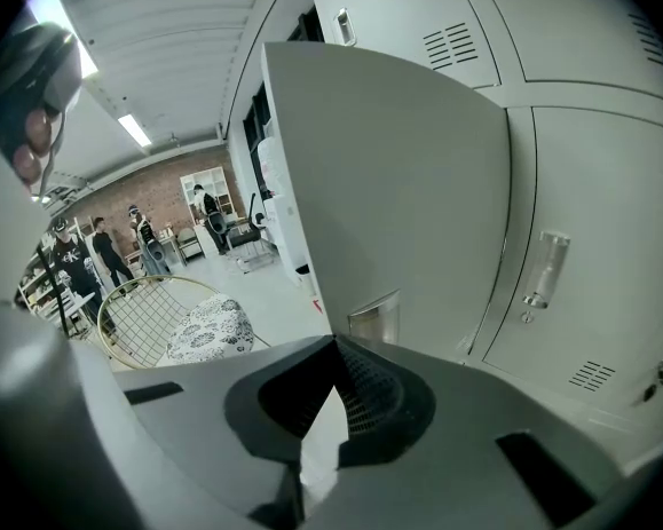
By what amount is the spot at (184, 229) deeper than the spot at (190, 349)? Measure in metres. 2.907
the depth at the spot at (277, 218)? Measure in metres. 1.338
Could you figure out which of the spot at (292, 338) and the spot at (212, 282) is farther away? spot at (212, 282)
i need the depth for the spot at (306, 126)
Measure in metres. 0.080
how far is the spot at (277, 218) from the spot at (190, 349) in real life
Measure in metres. 1.092
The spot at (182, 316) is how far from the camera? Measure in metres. 0.669
